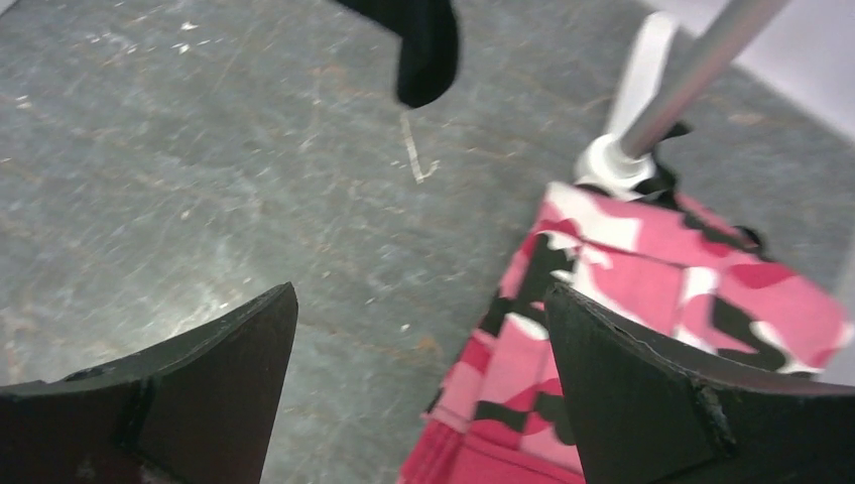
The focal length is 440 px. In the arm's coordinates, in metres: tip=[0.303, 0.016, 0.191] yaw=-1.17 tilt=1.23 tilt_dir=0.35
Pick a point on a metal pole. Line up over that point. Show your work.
Metal pole: at (743, 19)
Spot straight below the gripper: (389, 349)
Gap right in the image: about 0.173 m
Gap up in the image: about 0.154 m
Image right, in the arm's axes = (cos(yaw), sin(yaw)) = (cos(-1.17), sin(-1.17)) = (0.390, -0.921)
Image up, in the arm's axes = (-sin(yaw), cos(yaw)) = (0.921, 0.390)
Move = gap right * image right + gap up * image up = 0.173 * (0.390, -0.921) + 0.154 * (0.921, 0.390) = (0.209, -0.099) m
Target = tip + move = (0.303, 0.016) + (0.209, -0.099) = (0.512, -0.083) m
Length of the move = sqrt(0.209^2 + (-0.099)^2) = 0.231 m
Lined up to begin with (within 0.02 m)? 0.231 >= 0.02, so no
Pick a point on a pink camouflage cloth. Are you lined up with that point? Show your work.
Pink camouflage cloth: at (672, 267)
Spot straight below the gripper: (389, 349)
Gap right in the image: about 0.184 m
Gap up in the image: about 0.048 m
Image right, in the arm's axes = (cos(yaw), sin(yaw)) = (cos(-1.17), sin(-1.17)) = (0.390, -0.921)
Image up, in the arm's axes = (-sin(yaw), cos(yaw)) = (0.921, 0.390)
Move = gap right * image right + gap up * image up = 0.184 * (0.390, -0.921) + 0.048 * (0.921, 0.390) = (0.116, -0.151) m
Target = tip + move = (0.303, 0.016) + (0.116, -0.151) = (0.419, -0.135) m
Length of the move = sqrt(0.116^2 + (-0.151)^2) = 0.190 m
Lined up (within 0.02 m)? 0.190 >= 0.02, so no
